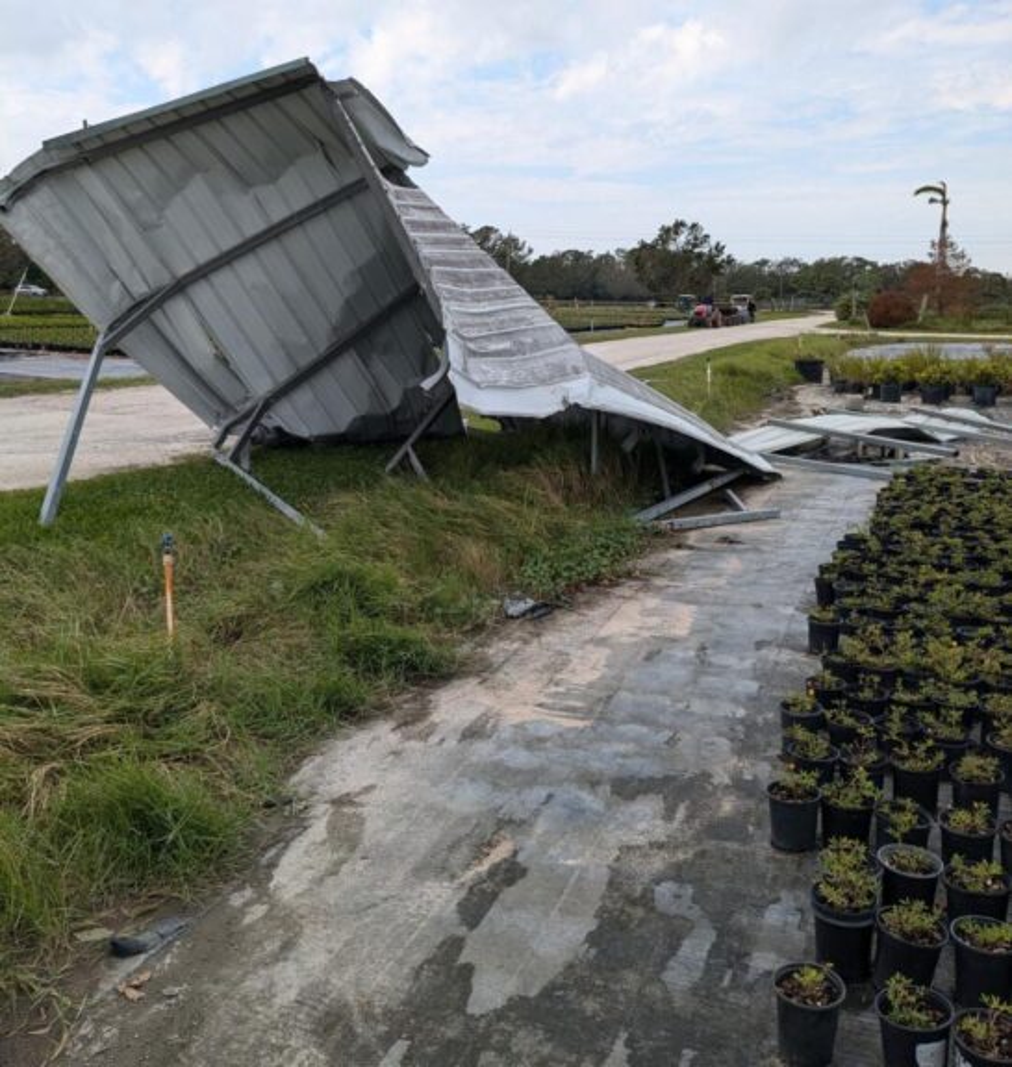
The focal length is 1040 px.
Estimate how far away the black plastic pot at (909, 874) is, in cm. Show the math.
Edges: (879, 873), (942, 873)
Actual span ≈ 19.5 cm
Span in the image = 942 - 879 = 63 px
Distance from the camera = focal length · actual span / span in the image = 1040 · 19.5 / 63 = 321.9 cm
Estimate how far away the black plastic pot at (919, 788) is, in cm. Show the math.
Edges: (893, 790), (939, 790)
Actual span ≈ 17.5 cm
Span in the image = 939 - 893 = 46 px
Distance from the camera = focal length · actual span / span in the image = 1040 · 17.5 / 46 = 395.7 cm
